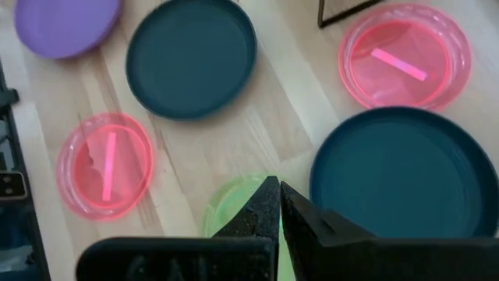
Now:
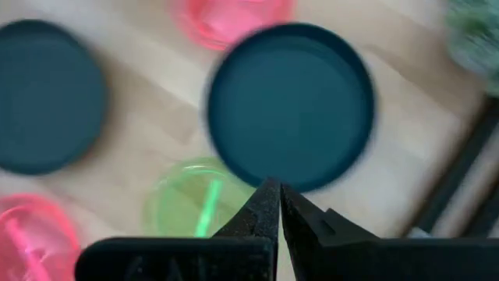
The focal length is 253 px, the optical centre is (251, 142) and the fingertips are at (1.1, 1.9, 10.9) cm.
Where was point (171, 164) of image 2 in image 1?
[258, 169]
